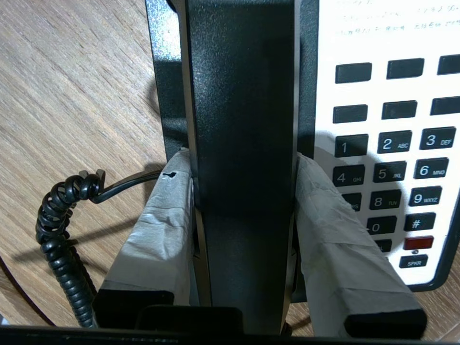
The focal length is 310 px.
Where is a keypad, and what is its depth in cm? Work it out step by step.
Position in the image: (394, 140)
Edges: (378, 143), (410, 140)
Size in the image = sqrt((410 - 378)^2 + (143 - 140)^2) = 32 px
Real size: about 1.5 cm
Depth = focal length * real size / size in the image = 310 * 1.5 / 32 = 14.5 cm
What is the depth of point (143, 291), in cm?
7.8
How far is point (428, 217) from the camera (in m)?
0.16
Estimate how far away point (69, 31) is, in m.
0.17
